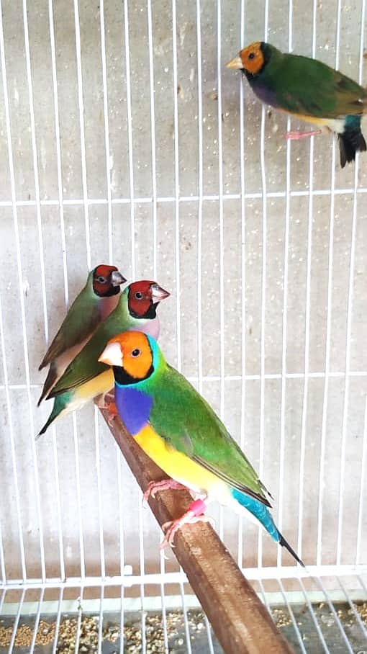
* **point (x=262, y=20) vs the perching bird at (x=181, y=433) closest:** the perching bird at (x=181, y=433)
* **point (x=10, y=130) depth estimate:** 46.3 cm
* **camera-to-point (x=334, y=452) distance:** 51.8 cm
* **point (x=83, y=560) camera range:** 52.9 cm
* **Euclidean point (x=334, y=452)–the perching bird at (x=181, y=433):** 17.2 cm
